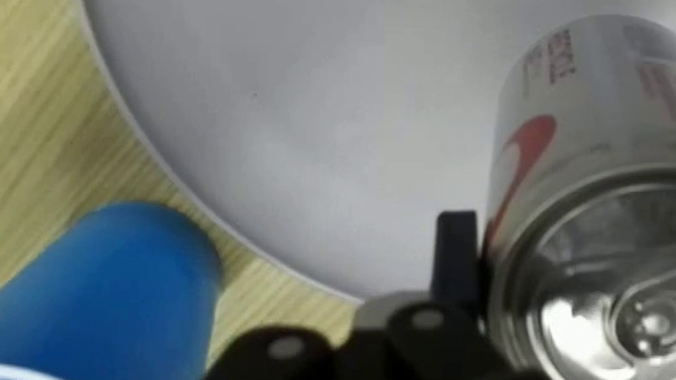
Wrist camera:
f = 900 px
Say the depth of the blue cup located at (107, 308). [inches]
It's roughly 10.2 inches from the lens.
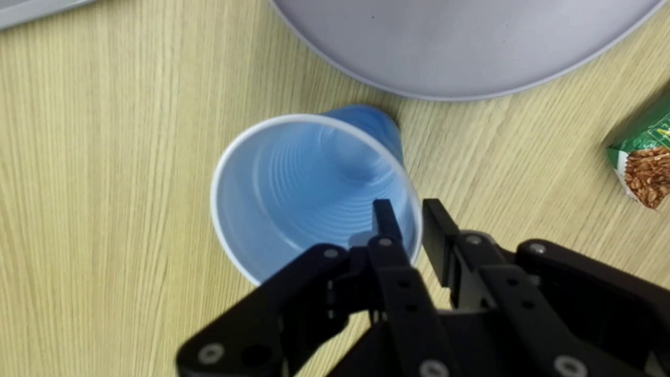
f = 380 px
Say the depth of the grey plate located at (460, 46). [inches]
It's roughly 9.3 inches from the lens.
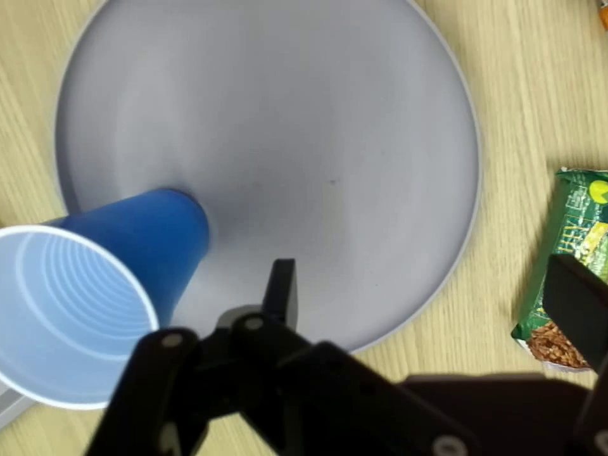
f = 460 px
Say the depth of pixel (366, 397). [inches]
It's roughly 3.2 inches from the lens.
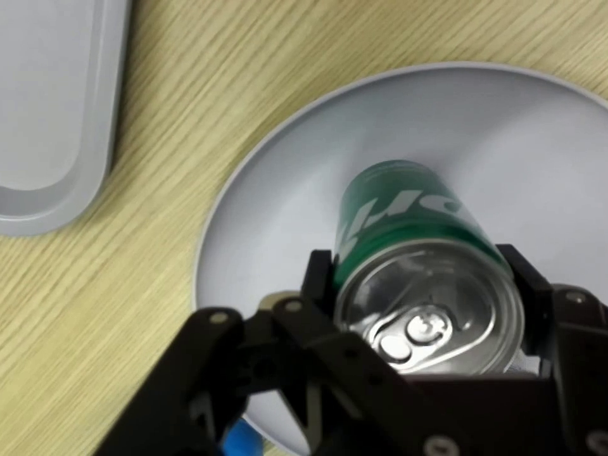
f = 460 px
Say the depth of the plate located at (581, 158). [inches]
It's roughly 8.6 inches from the lens.
